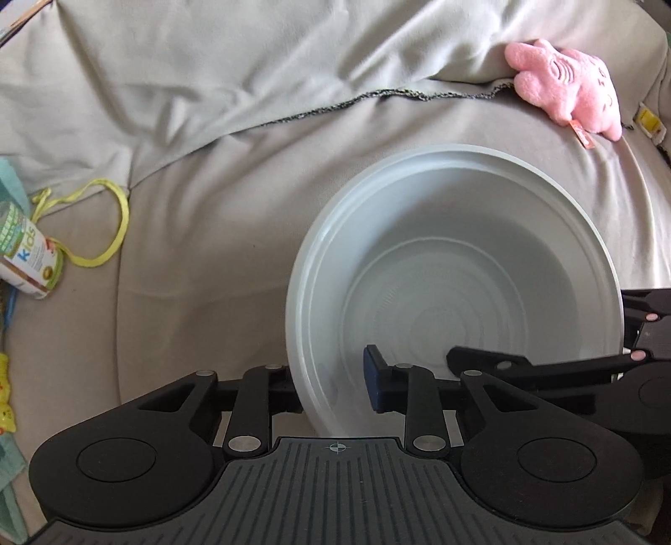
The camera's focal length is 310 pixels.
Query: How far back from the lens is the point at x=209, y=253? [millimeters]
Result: 283
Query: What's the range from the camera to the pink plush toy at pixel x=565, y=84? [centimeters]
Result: 29.3
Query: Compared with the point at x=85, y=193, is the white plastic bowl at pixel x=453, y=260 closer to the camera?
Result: yes
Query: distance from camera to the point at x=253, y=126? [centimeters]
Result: 34.3
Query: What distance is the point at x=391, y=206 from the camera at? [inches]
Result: 5.6
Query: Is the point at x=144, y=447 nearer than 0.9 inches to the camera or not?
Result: no
